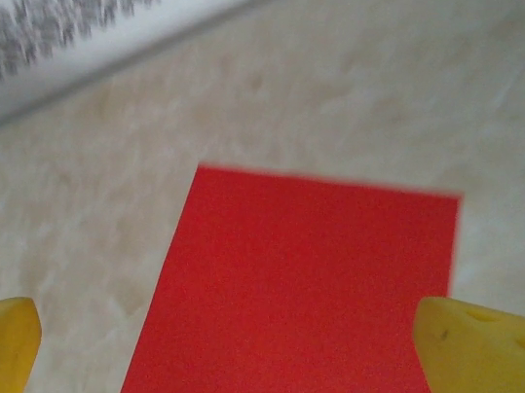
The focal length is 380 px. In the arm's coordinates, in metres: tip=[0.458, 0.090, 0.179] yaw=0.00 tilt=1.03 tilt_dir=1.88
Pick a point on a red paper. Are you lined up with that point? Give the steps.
Red paper: pixel (295, 279)
Going straight down, the gripper lands at: (356, 354)
Gap right in the picture: about -0.031 m
Gap up in the picture: about 0.046 m
Picture right, in the arm's axes = (cos(yaw), sin(yaw)) = (cos(0.00), sin(0.00)) = (1.000, 0.000)
Picture up, in the arm's axes = (-sin(yaw), cos(yaw)) = (0.000, 1.000)
Move = gap right * picture right + gap up * picture up = -0.031 * (1.000, 0.000) + 0.046 * (0.000, 1.000) = (-0.031, 0.046) m
Target = tip + move = (0.458, 0.090) + (-0.031, 0.046) = (0.427, 0.136) m
Distance to move = sqrt((-0.031)^2 + 0.046^2) = 0.055 m
Lined up (within 0.02 m)? 0.055 >= 0.02, so no
